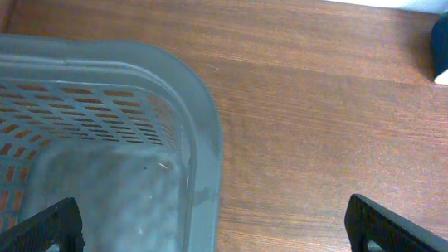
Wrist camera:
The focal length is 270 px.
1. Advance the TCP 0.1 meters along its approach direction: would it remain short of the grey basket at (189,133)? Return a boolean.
False
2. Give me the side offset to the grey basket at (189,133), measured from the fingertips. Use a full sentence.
I need to move sideways to line up with the grey basket at (189,133), and the move is 15 millimeters to the left.
